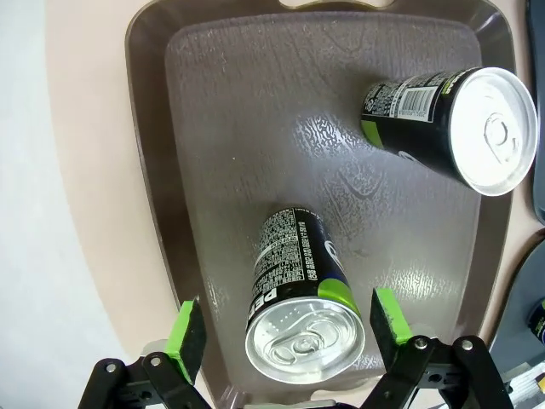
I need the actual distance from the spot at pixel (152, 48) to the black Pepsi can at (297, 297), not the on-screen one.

My estimate is 0.181 m.

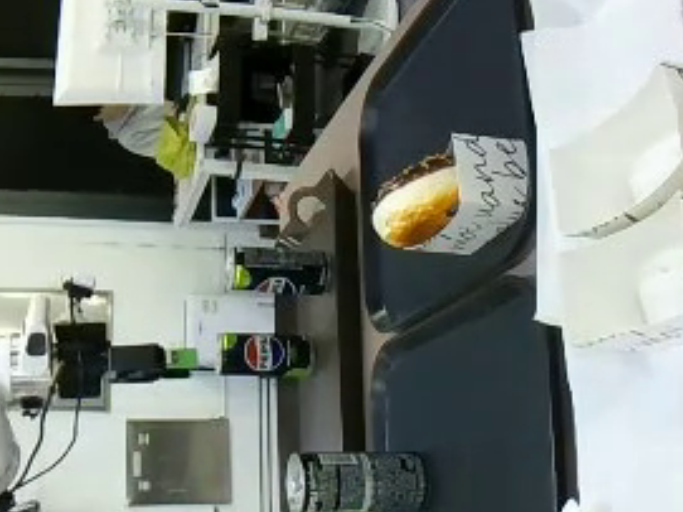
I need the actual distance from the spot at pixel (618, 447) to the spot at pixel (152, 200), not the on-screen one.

My estimate is 3.572 m.

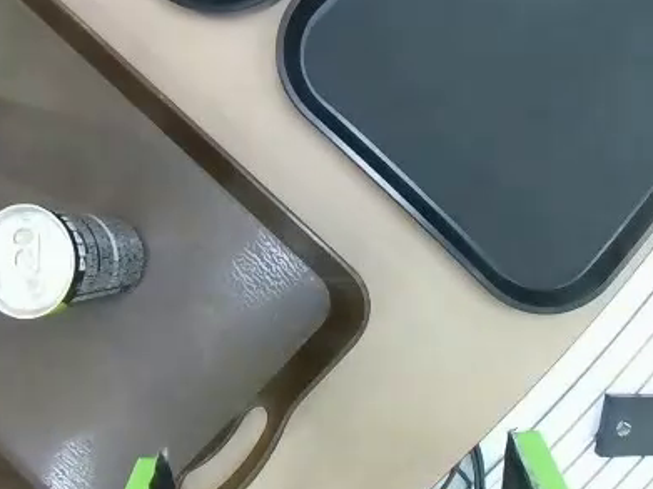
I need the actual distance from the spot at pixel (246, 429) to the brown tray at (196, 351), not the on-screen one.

My estimate is 0.060 m.

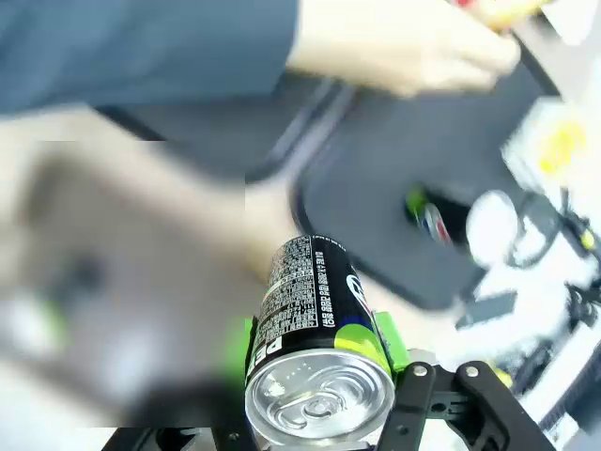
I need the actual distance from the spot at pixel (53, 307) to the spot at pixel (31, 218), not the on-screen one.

My estimate is 0.106 m.

